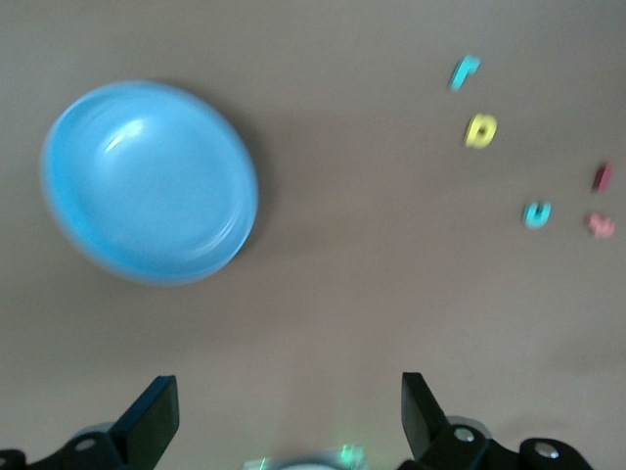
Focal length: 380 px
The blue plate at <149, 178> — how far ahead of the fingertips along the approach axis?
8.8 inches
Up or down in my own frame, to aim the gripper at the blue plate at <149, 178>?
up
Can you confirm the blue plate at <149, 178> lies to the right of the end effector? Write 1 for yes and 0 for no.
0
